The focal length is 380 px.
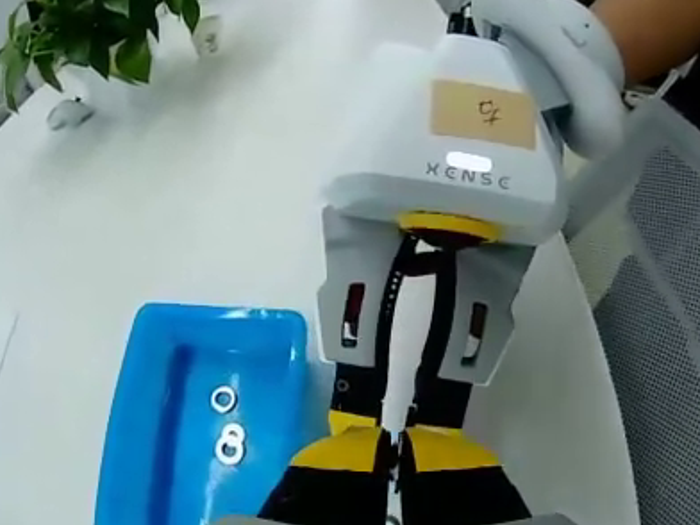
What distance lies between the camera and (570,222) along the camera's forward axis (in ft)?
1.14

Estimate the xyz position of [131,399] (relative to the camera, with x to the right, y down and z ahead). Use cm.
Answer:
(-14.3, 8.7, 20.2)

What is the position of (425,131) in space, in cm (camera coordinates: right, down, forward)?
(1.6, -2.9, 7.9)

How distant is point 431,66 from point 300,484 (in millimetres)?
102

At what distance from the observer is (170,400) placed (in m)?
0.24

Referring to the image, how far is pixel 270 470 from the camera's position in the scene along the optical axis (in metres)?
0.21

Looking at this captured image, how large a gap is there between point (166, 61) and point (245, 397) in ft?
2.43

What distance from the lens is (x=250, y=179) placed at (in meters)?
0.39

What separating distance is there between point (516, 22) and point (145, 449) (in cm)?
29.2

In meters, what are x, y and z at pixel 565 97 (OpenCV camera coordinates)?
(0.054, -0.043, 0.078)

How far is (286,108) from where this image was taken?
1.575 feet

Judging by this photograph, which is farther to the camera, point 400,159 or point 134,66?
point 134,66

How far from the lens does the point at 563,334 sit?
0.26m

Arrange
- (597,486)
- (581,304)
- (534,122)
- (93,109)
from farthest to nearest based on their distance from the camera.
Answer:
(93,109), (581,304), (597,486), (534,122)

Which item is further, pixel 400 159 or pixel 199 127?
pixel 199 127

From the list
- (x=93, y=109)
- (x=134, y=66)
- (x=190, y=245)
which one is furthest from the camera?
(x=93, y=109)

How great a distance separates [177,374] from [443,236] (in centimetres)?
23.7

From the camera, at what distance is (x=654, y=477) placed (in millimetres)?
204

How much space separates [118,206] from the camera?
0.38 metres

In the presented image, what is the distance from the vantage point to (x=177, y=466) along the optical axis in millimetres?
212

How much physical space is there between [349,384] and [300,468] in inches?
2.83

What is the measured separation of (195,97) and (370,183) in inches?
22.17

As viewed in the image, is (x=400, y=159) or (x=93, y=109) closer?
(x=400, y=159)
